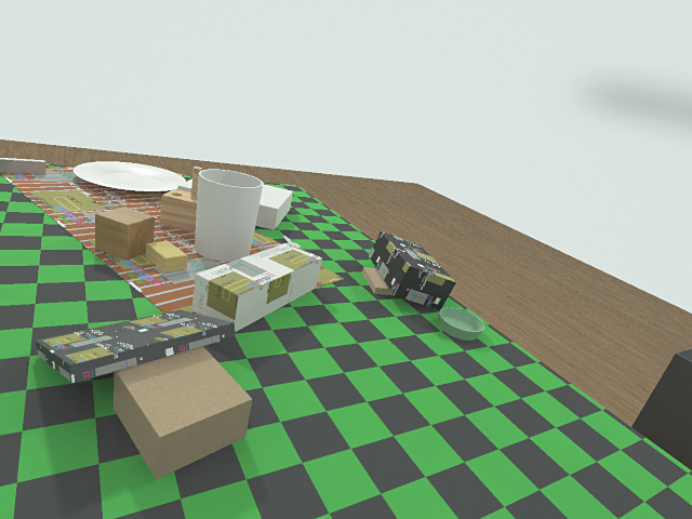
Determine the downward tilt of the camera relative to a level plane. around 21°
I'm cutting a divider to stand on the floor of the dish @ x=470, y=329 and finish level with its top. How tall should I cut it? around 1.3 centimetres
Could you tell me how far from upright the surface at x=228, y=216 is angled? around 2°
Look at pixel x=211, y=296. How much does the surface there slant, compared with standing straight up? around 0°
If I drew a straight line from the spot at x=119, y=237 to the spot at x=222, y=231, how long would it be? around 12.4 centimetres
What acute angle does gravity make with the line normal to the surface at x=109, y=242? around 90°
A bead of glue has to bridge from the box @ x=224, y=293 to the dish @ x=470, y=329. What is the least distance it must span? around 16.8 centimetres
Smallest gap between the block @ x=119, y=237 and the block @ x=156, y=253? around 0.9 centimetres
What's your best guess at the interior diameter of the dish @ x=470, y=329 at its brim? around 5.8 centimetres
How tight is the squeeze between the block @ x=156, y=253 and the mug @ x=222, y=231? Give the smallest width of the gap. around 4.0 centimetres
